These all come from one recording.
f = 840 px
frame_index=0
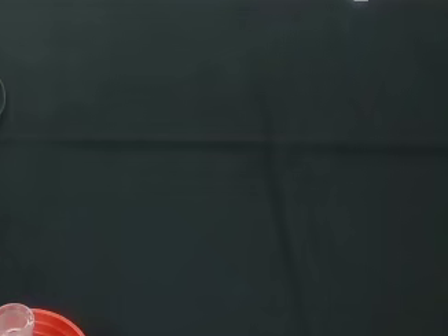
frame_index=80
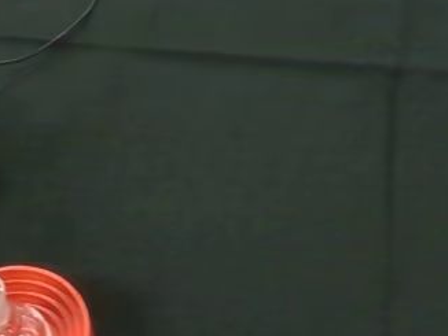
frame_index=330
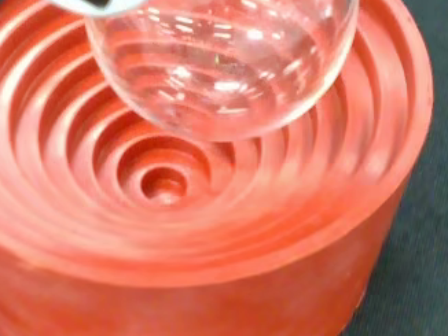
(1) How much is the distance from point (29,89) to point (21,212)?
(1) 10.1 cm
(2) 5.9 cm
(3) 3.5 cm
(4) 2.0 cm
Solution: 3
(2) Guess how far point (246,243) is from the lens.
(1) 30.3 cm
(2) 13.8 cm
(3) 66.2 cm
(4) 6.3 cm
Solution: 2
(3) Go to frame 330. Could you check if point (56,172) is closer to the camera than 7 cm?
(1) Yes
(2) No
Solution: 2
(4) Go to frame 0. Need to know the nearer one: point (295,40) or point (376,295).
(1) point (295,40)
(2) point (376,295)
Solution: 2
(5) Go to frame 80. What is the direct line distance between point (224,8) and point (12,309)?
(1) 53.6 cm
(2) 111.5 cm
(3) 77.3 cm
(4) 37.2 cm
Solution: 4
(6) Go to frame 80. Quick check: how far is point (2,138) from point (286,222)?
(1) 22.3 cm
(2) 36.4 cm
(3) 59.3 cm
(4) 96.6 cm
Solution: 1
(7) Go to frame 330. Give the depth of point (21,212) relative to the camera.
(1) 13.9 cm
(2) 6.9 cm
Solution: 1
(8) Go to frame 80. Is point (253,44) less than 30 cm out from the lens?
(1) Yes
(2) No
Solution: 2
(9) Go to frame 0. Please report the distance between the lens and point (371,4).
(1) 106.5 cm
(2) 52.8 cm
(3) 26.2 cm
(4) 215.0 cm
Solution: 1
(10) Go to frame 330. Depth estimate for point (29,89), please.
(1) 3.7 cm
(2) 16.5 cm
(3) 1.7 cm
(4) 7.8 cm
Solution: 2
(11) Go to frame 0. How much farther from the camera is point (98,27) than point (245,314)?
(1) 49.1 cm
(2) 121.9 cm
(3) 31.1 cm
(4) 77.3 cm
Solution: 3
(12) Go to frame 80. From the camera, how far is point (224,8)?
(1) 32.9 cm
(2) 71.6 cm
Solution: 2
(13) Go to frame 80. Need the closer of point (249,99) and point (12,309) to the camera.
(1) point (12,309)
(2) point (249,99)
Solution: 1
